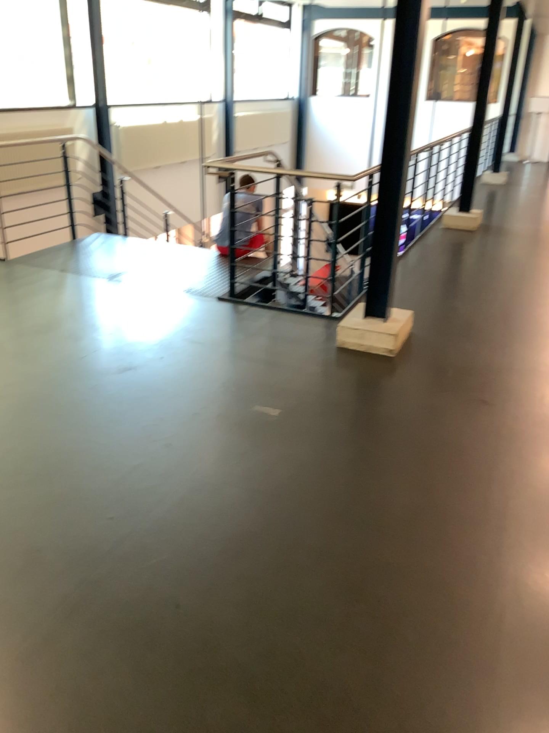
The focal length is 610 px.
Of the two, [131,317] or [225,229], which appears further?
[225,229]

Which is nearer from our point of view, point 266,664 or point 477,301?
point 266,664

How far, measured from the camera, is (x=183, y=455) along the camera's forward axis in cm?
274

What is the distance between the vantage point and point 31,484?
2508mm

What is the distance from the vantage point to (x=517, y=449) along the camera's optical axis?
112 inches

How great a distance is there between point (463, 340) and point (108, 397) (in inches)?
91.8

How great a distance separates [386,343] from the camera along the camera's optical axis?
3.79 m

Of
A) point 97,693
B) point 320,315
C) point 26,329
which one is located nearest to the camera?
point 97,693

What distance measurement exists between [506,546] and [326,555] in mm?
670

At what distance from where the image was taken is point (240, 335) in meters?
4.06

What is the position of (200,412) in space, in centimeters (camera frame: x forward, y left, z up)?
(311, 37, -27)

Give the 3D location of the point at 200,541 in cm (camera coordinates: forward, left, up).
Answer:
(223, 27, -67)

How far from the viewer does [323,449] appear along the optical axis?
9.27 ft

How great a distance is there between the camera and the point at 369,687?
1.71m

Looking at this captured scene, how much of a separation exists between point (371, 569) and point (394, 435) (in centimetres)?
95

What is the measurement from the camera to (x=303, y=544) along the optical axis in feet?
7.32

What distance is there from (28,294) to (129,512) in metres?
2.93

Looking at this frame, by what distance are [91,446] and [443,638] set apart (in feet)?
5.54

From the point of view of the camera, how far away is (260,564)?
2.13 m

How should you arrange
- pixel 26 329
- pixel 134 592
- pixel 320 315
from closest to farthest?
pixel 134 592
pixel 26 329
pixel 320 315

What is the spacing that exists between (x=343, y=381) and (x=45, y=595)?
78.7 inches

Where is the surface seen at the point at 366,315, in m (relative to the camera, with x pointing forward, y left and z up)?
(4.00, -0.61, 0.29)

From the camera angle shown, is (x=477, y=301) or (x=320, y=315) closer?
(x=320, y=315)
